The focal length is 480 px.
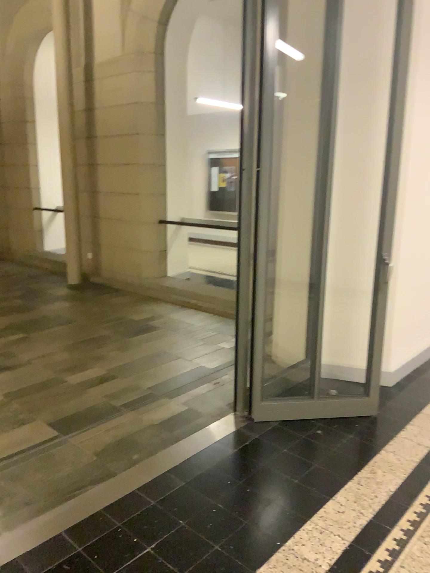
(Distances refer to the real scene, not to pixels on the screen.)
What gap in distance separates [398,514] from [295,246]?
2033 mm

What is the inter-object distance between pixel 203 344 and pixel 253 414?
1490mm

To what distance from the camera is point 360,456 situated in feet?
8.65

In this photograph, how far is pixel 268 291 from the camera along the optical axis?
2844mm

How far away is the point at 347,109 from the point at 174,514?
9.00 feet

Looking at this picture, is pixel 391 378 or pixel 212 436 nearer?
pixel 212 436

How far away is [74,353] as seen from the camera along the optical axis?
409cm

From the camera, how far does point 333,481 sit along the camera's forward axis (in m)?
2.42

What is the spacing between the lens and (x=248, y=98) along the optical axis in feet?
8.57

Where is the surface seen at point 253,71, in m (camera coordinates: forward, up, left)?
(2.58, 1.13, -0.21)

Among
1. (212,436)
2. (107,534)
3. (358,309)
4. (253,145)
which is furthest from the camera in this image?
(358,309)

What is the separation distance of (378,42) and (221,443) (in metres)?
2.75

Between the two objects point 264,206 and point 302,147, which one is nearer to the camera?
point 264,206

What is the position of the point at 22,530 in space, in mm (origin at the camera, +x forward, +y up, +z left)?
(2039, -1071, 820)

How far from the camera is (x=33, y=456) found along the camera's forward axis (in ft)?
8.49

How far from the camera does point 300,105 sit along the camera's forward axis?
3.48 m

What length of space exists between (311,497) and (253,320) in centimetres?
102

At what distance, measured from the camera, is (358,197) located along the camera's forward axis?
11.1ft

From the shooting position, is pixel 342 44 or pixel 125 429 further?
pixel 342 44

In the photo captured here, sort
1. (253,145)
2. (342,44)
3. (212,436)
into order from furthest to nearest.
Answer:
1. (342,44)
2. (212,436)
3. (253,145)

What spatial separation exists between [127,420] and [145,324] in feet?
6.49

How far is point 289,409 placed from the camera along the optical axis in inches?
119

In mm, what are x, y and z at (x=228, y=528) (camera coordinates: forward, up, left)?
(2102, -1095, -63)
